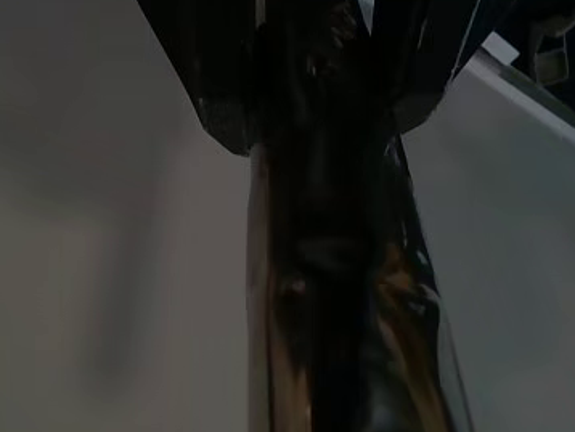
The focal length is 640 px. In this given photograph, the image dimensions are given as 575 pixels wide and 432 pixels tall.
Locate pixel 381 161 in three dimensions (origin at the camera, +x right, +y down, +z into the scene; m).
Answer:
(0.010, -0.006, 0.073)

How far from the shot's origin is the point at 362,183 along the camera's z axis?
0.071 metres

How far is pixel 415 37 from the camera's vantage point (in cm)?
7.9

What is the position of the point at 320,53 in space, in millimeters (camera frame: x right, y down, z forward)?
(4, -20, 82)

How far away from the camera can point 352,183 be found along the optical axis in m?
0.071

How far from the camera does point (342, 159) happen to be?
72mm

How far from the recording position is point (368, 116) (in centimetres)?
7.5

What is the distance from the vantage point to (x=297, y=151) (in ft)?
0.240

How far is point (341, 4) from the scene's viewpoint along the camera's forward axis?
8.9 cm

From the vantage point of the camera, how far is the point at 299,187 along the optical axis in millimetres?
71

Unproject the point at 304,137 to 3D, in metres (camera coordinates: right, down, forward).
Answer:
(0.002, -0.009, 0.074)

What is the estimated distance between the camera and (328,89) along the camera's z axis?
0.077m
